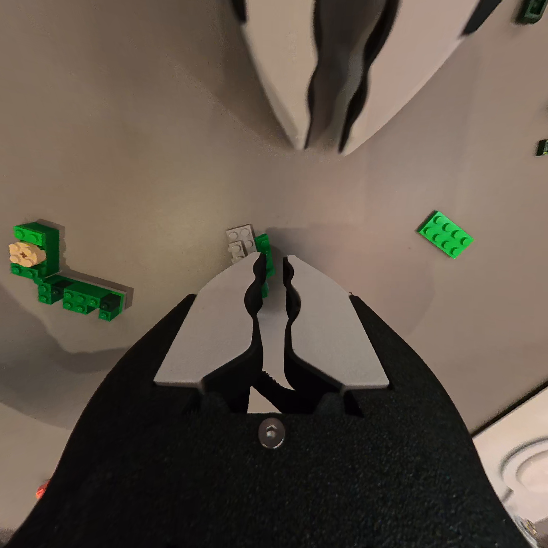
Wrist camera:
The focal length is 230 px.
**Under 2.8 cm from the camera, the spot at pixel 380,379? Reply YES or NO.**
NO

**Compared with the spot at pixel 297,349, is the spot at pixel 269,228 closer to the camera? Reply YES or NO.**
NO

**depth of the spot at pixel 356,367
Answer in a sentence.**
Measured from the camera, the spot at pixel 356,367 is 6.7 cm away.

